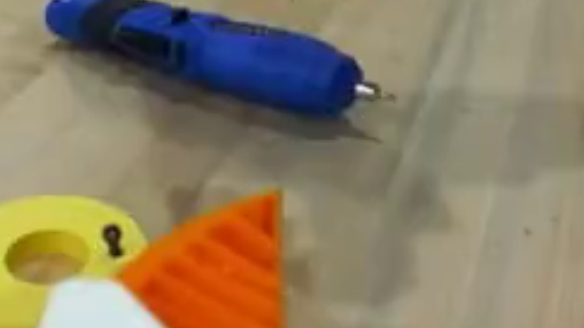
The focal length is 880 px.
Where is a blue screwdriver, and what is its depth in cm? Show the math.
Position in the image: (269, 66)
Edge pixels: (47, 15), (381, 92)
Size in the image = √((381 - 47)² + (92 - 15)²) = 343 px
Real size ≈ 21.8 cm
Distance from the camera = focal length × real size / size in the image = 880 × 21.8 / 343 = 55.9 cm
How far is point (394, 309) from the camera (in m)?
0.407
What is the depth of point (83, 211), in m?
0.421
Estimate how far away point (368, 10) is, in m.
0.668
